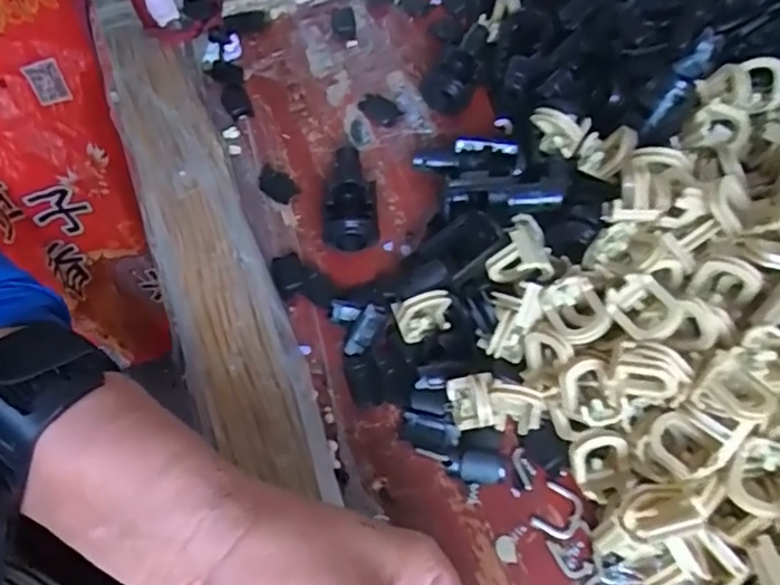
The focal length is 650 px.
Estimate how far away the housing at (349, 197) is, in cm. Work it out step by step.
Endpoints: (347, 144), (351, 251)
True size ≈ 5.2 cm
Size in the image = √((351 − 347)² + (251 − 144)²) = 107 px
Depth = focal length × true size ÷ size in the image = 650 × 5.2 ÷ 107 = 31.6 cm
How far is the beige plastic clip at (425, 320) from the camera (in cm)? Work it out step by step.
Endpoints: (396, 322), (452, 301)
True size ≈ 2.6 cm
Size in the image = √((452 − 396)² + (322 − 301)²) = 60 px
Depth = focal length × true size ÷ size in the image = 650 × 2.6 ÷ 60 = 28.2 cm
